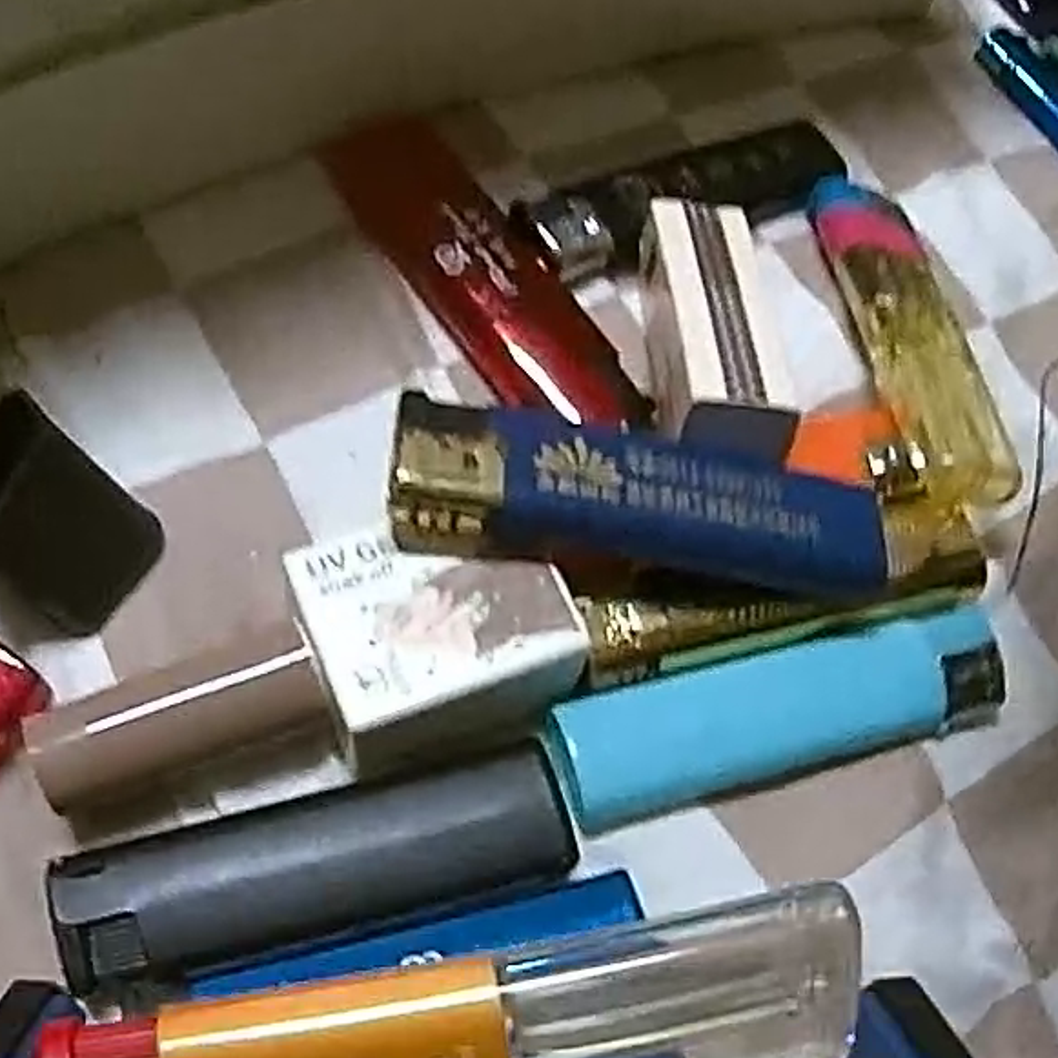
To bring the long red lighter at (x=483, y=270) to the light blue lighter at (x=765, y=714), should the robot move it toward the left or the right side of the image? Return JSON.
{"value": "right"}
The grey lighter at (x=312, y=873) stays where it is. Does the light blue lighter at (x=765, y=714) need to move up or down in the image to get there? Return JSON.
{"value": "down"}
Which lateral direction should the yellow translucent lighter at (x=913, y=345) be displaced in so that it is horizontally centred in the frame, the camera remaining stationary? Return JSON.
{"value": "left"}
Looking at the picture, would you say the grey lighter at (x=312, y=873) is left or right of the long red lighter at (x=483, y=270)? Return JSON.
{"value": "left"}
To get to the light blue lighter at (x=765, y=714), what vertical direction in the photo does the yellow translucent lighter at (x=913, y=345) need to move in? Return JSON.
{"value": "down"}
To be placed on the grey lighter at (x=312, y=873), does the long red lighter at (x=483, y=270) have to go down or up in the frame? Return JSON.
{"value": "down"}
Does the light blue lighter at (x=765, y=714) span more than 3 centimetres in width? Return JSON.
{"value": false}
